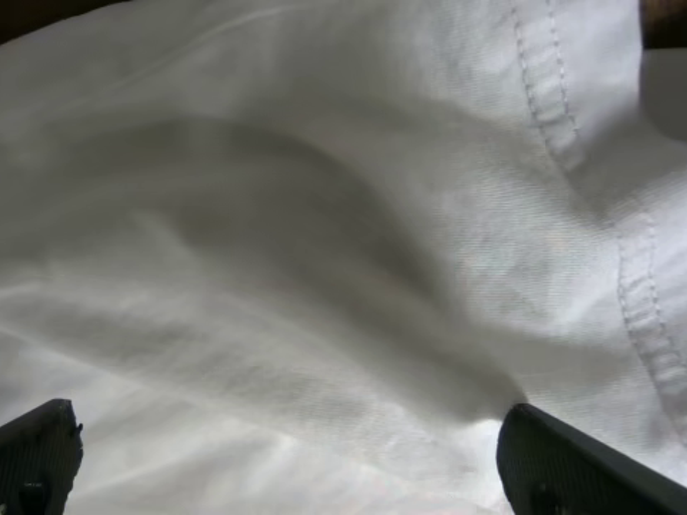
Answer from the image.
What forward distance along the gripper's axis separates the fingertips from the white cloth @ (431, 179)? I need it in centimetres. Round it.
4 centimetres
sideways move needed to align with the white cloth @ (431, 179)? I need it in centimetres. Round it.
3 centimetres right
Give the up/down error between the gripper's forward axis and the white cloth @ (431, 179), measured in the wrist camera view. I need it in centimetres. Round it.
4 centimetres up
